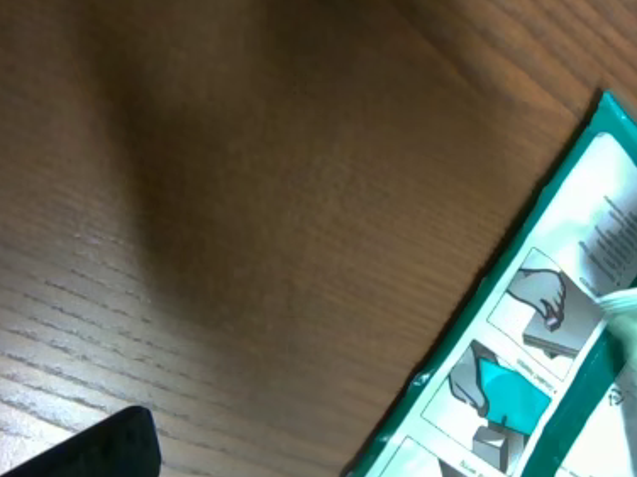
From the camera, how far is pixel column 110, row 435?

88 mm.

From the camera, how far is pixel column 109, row 428?

89 mm.

From the camera, how far is pixel column 443, row 9?

223 mm.

From the camera, how far is pixel column 395, row 259?

222 mm.

From the camera, how far is pixel column 144, row 137?

199 mm.

